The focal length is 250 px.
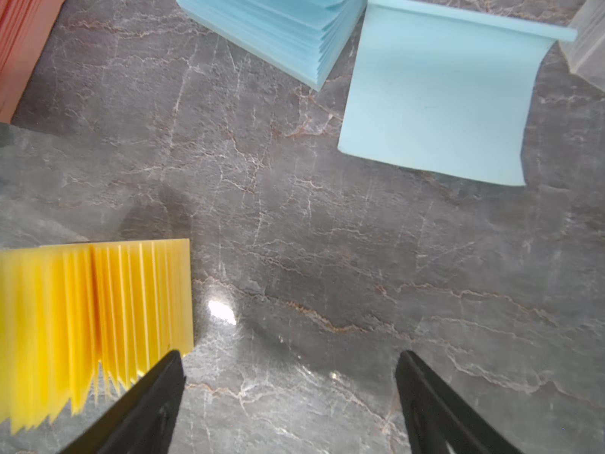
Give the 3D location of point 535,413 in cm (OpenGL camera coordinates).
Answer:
(10.0, -7.5, -11.8)

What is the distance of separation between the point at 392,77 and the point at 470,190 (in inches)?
2.35

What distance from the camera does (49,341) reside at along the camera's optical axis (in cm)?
8.4

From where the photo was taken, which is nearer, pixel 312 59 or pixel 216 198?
pixel 312 59

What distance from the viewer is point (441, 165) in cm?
11.9

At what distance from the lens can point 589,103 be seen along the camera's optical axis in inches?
4.52

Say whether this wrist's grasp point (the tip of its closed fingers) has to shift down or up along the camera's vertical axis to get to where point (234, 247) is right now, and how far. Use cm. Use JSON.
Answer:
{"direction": "up", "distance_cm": 3.9}

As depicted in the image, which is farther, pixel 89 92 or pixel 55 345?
pixel 89 92

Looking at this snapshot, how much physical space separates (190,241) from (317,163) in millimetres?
74

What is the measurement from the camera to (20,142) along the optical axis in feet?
0.441

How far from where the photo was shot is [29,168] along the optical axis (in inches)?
5.29

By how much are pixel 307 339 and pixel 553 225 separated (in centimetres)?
11.8

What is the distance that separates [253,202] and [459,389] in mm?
123

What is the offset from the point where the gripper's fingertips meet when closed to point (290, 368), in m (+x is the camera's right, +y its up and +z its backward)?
(-0.001, -0.016, -0.029)

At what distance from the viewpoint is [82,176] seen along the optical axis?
5.20 inches

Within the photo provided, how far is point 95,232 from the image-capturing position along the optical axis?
0.132 metres

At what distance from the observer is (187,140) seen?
0.420 ft

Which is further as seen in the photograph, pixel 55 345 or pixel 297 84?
pixel 297 84

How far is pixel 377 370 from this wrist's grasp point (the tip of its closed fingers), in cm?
4.9

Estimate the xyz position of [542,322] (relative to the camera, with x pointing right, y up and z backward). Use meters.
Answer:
(0.104, -0.039, -0.118)

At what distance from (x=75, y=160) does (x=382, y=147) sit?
162 mm

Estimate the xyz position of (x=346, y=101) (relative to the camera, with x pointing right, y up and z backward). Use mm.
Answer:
(21, 56, -123)

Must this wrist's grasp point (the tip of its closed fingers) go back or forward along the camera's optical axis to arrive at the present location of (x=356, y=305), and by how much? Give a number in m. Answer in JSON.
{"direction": "forward", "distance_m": 0.027}

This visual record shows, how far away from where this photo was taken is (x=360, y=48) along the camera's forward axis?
12.1cm

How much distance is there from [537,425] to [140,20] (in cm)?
26.3
